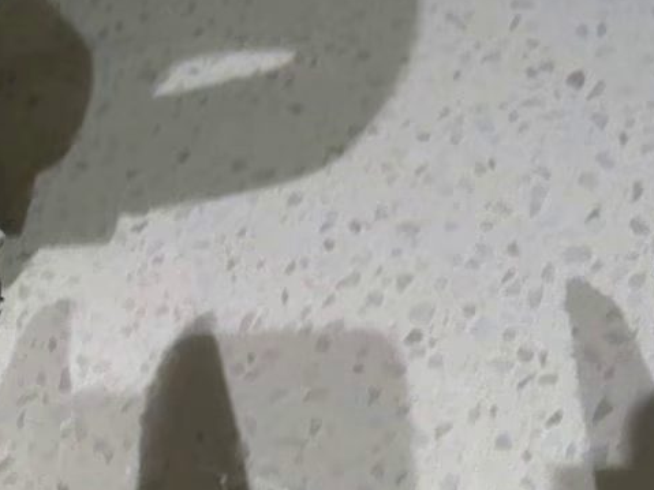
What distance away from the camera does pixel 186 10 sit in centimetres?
24.1

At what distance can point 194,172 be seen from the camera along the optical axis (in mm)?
212

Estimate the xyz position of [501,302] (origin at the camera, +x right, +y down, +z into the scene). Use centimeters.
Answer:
(3.5, 1.2, 18.1)

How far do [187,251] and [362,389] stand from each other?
2.09 inches

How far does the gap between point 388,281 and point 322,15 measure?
8.1cm

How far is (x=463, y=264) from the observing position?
0.187 m

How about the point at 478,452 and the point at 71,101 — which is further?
the point at 71,101

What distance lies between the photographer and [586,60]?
8.27 inches

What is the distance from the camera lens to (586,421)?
0.545ft

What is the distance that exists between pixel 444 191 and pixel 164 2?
0.100 meters

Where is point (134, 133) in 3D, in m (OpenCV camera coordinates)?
(-0.048, -0.028, 0.221)

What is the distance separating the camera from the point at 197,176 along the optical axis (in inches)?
8.31

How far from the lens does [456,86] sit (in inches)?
8.37

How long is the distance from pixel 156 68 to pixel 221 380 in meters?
0.092

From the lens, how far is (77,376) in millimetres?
189

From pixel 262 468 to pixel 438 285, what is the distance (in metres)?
0.052

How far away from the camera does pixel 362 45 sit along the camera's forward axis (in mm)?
224

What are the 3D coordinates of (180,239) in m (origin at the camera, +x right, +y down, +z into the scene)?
(-0.034, -0.001, 0.202)

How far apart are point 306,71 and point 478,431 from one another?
0.101 m
